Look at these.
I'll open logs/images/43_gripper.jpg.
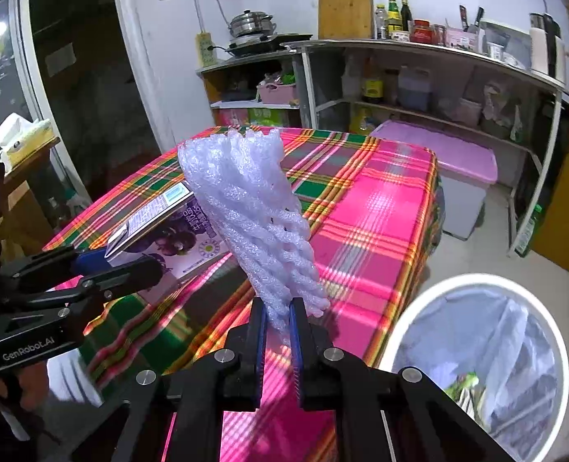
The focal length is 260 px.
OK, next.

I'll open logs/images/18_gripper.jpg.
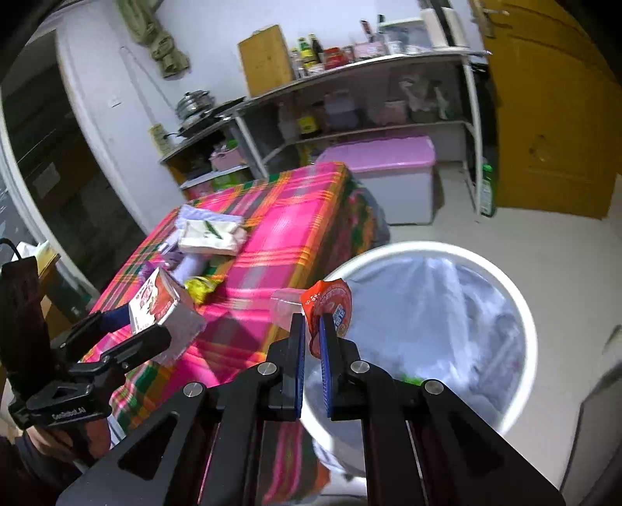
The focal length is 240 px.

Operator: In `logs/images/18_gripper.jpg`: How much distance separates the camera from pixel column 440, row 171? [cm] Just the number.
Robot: 123.6
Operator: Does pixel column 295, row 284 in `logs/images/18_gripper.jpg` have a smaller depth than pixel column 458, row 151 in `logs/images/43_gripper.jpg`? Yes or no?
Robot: Yes
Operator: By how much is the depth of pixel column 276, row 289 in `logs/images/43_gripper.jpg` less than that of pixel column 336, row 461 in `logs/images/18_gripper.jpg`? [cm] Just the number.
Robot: 4.9
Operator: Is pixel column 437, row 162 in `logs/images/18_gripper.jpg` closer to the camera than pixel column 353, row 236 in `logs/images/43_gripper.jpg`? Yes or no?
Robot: No
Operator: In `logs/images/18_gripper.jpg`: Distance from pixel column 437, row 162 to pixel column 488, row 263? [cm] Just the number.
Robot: 129.6
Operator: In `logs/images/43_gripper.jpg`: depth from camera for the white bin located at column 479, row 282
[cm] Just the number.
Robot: 21.4
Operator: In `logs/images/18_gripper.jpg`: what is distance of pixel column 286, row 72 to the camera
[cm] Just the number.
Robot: 101.1
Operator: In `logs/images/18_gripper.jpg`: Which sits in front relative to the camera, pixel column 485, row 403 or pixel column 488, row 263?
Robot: pixel column 485, row 403
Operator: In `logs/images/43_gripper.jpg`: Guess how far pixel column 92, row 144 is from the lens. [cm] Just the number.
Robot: 227.6
